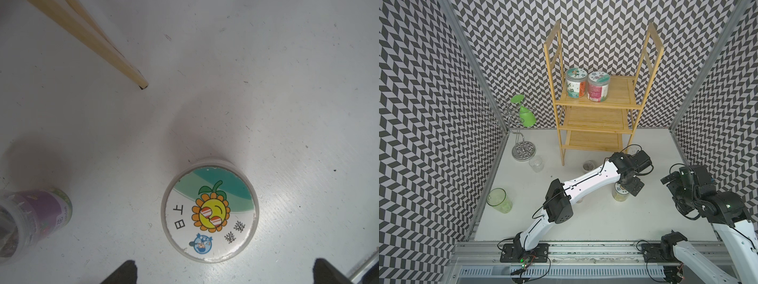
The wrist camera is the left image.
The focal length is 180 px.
1. Side offset from my fingertips to the small purple-labelled jar seen at (10, 225)?
(A) 19.5 cm right
(B) 19.5 cm left
B
2. The small purple-labelled jar seen at (10, 225): still ahead of the fingertips after they advance 3.5 cm in the direction they face?
(A) Yes
(B) No
A
